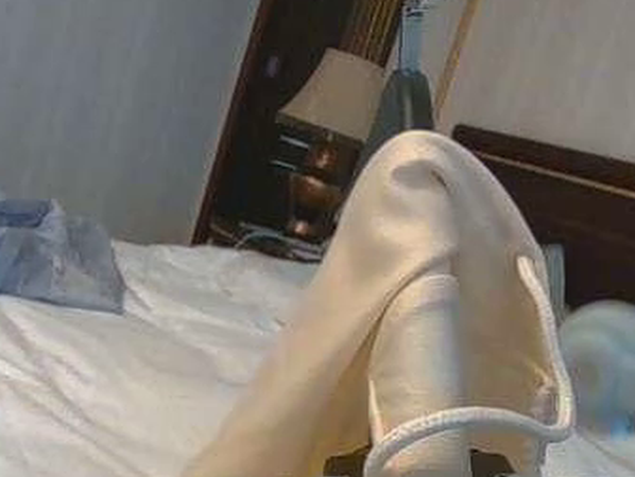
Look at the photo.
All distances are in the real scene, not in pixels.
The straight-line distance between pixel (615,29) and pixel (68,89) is 2.46 metres.
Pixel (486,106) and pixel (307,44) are 1.57 metres apart.
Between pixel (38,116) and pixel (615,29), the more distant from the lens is pixel (38,116).
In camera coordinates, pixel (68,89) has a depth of 3.61 metres.
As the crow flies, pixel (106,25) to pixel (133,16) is 0.14 metres.
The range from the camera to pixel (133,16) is 3.68 metres.
